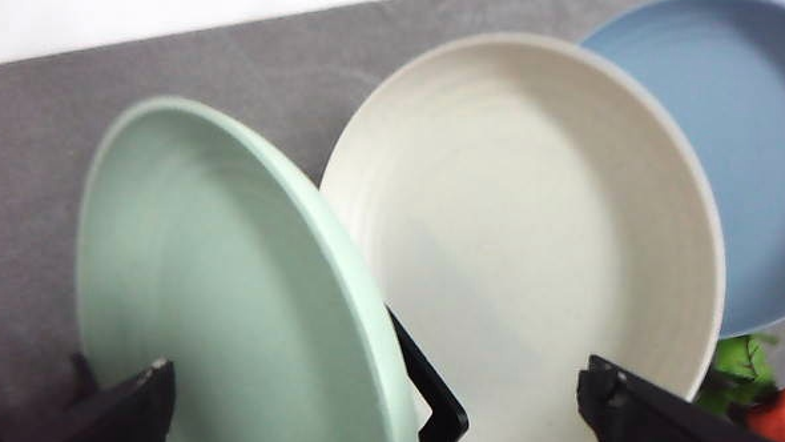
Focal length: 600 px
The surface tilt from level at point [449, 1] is 0 degrees.
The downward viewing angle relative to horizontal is 48 degrees.
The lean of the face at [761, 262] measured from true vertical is 27 degrees.
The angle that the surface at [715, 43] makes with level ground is 75 degrees.
